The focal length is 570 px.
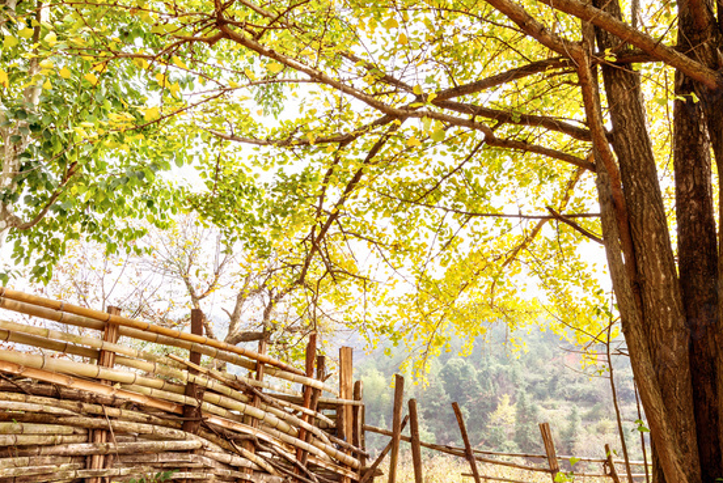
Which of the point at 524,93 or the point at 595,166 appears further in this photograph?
the point at 524,93

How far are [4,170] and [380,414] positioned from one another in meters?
26.0

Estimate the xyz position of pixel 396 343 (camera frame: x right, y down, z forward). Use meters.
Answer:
(0.47, 1.36, 7.37)

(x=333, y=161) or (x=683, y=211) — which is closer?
(x=683, y=211)

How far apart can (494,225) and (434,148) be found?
165 cm

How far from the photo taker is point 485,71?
5.80m

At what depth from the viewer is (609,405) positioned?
27715mm

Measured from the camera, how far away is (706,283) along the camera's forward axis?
3.99m

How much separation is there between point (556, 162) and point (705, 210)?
305cm

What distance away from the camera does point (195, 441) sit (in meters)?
3.58

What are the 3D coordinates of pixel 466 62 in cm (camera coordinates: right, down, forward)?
(98, -161, 529)

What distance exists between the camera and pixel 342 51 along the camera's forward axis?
132 inches

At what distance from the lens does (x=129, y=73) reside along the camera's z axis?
21.5 ft

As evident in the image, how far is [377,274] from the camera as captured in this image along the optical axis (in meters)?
8.46

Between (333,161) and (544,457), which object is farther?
(544,457)

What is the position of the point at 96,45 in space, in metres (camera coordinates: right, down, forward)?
(-1.76, -1.30, 4.10)

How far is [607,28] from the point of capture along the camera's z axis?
134 inches

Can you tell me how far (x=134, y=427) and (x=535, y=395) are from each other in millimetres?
28850

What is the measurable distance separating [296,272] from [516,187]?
3119 mm

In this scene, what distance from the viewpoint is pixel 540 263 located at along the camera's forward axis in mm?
6882

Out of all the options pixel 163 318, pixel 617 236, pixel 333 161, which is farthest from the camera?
pixel 163 318

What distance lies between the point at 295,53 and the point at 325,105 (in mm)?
885

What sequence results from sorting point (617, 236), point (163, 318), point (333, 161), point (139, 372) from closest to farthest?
point (139, 372)
point (617, 236)
point (333, 161)
point (163, 318)
